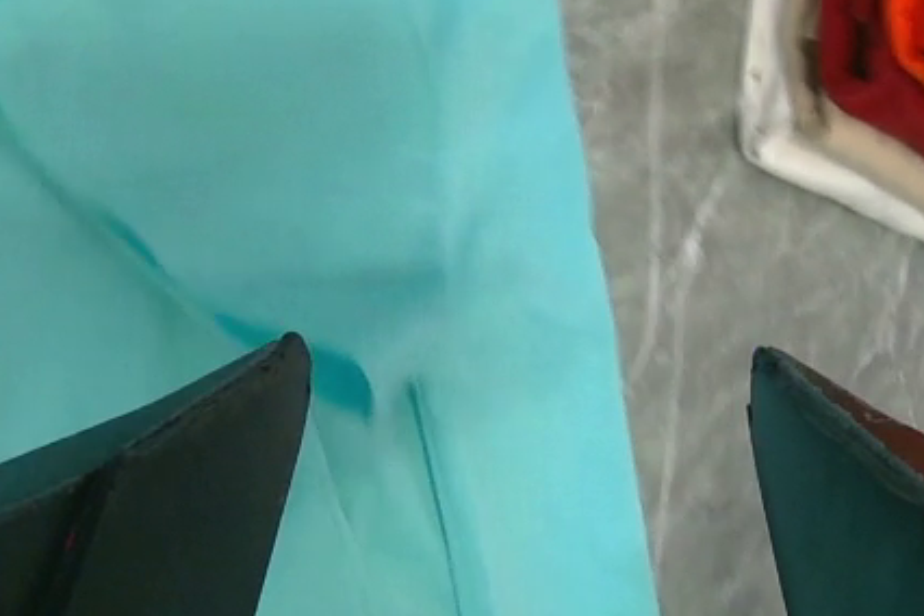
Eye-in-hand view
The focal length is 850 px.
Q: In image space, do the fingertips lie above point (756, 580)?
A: yes
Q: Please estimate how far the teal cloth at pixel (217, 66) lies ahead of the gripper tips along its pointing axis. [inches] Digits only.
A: 5.0
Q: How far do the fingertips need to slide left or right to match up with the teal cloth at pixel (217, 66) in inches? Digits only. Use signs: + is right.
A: -3.9
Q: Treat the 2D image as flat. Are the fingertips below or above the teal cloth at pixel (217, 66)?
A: below
